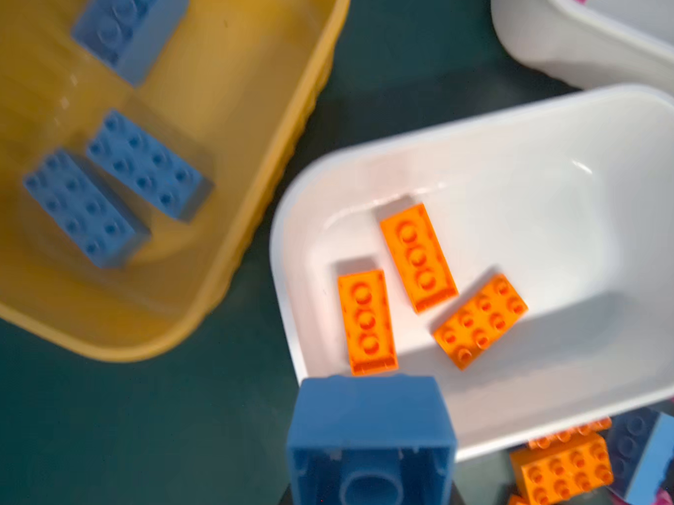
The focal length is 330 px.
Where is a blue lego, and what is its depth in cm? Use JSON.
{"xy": [365, 408], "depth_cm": 7.1}
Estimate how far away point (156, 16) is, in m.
0.200
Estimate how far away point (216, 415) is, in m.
0.234
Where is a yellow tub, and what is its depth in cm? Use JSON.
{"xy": [6, 93], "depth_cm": 18.5}
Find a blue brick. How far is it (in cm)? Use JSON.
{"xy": [131, 17], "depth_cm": 19.6}
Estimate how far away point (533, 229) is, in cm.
24.2
